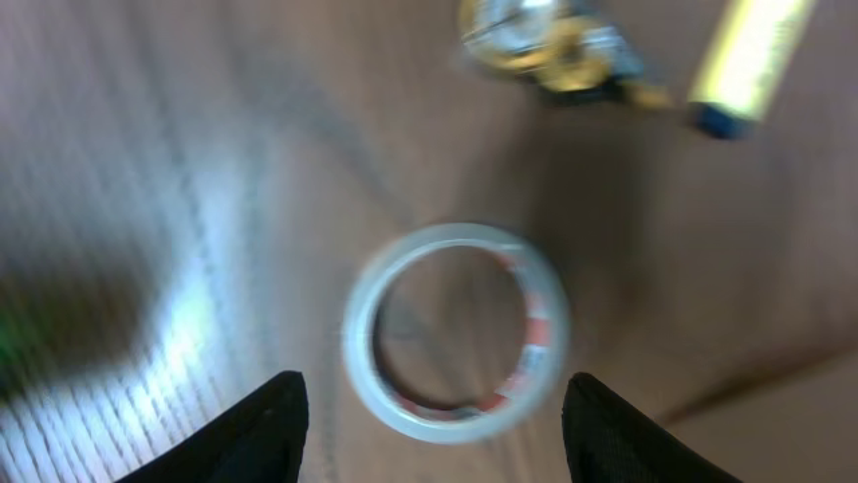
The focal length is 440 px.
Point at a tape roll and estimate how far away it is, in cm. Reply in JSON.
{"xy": [463, 424], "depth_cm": 18.7}
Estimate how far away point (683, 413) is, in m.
0.218
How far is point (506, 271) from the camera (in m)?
0.196
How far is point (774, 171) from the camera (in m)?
0.213
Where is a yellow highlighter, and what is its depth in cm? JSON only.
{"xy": [760, 28], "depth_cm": 19.1}
